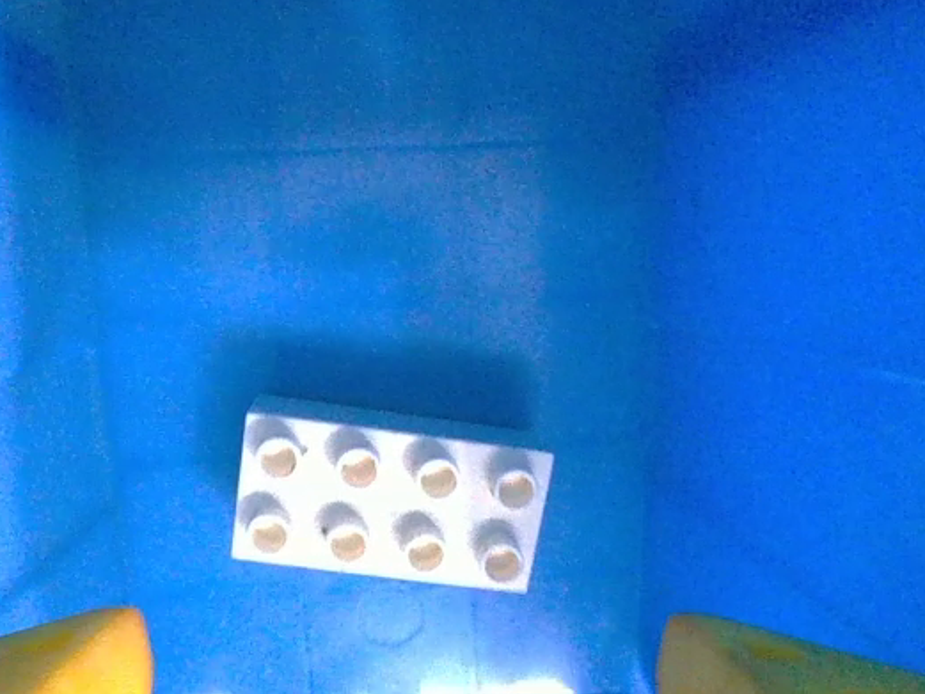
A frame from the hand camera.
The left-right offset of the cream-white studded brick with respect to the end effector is 0.2 centimeters left.
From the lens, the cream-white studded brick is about 14.4 centimeters away.
